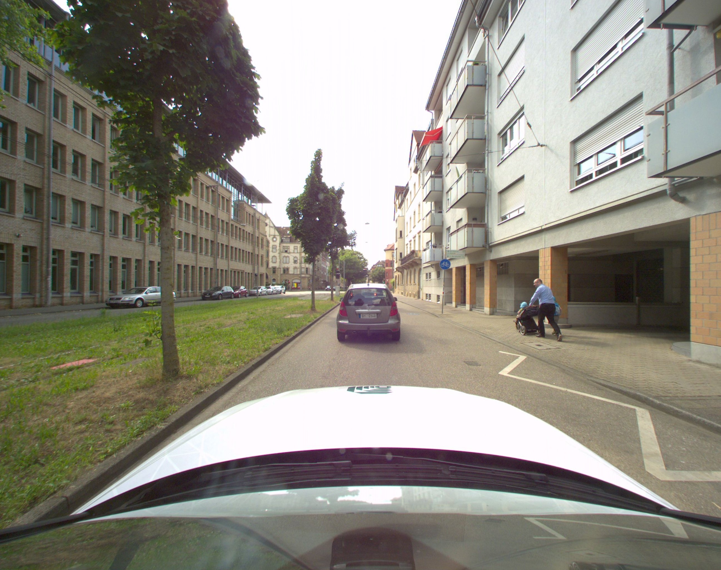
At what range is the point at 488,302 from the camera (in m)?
13.9

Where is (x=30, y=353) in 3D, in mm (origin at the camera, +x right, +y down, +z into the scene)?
(-6788, 1409, 5464)

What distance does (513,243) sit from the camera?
11605mm

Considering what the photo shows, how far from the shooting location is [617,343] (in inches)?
265

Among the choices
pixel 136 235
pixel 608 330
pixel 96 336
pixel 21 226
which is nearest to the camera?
pixel 96 336

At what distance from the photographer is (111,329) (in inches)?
329

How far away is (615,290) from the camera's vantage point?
13925 mm

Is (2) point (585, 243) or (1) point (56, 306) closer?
(2) point (585, 243)

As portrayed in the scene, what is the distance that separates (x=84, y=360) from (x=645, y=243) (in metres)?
15.9

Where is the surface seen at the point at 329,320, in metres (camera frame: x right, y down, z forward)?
(-1.58, 1.61, 11.90)

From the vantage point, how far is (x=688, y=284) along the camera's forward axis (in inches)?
211

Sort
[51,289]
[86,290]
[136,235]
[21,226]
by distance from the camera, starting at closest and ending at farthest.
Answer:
[21,226]
[51,289]
[86,290]
[136,235]

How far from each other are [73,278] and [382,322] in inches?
1022

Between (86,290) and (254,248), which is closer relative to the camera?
(86,290)

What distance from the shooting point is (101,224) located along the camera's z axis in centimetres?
2027

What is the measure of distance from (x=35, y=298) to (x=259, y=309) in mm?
13558

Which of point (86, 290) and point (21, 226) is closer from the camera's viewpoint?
point (21, 226)

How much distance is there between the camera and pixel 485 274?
14.2 metres

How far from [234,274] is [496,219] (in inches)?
1527

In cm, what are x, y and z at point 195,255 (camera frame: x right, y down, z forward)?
(-1984, -323, 3139)

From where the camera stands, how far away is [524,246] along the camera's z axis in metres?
10.8

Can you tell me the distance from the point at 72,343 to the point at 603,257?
68.2 feet

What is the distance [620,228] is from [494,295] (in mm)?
7297
